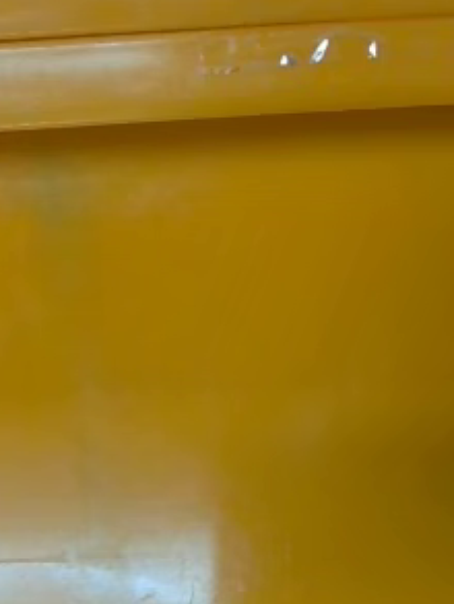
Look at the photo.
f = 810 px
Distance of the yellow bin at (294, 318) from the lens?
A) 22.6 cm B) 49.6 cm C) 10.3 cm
A
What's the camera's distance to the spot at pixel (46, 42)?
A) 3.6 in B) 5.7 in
B
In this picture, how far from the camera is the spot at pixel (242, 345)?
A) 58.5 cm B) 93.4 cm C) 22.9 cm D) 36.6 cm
C
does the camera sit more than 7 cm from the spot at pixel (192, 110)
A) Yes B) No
A
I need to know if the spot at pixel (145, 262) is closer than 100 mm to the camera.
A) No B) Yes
A
